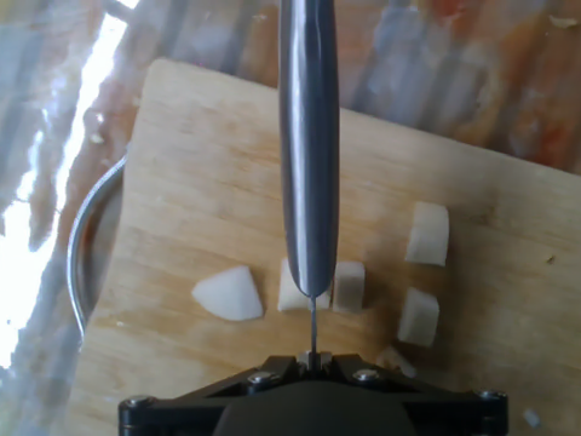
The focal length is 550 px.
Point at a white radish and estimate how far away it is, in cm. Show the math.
Location: (225, 294)
Edges: (203, 306), (255, 289)
Span in the image = √((255 − 203)² + (306 − 289)²) = 55 px
Physical span ≈ 3.2 cm
Depth = focal length × physical span / span in the image = 550 × 3.2 / 55 = 32.0 cm
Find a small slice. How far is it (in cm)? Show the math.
Location: (419, 321)
Edges: (414, 343), (424, 293)
Span in the image = √((424 − 414)² + (343 − 293)²) = 51 px
Physical span ≈ 2.7 cm
Depth = focal length × physical span / span in the image = 550 × 2.7 / 51 = 29.1 cm
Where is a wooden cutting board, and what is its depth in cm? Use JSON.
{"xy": [569, 286], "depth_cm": 29.2}
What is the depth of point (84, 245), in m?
0.341
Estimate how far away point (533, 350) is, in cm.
29.7
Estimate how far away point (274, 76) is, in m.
0.319
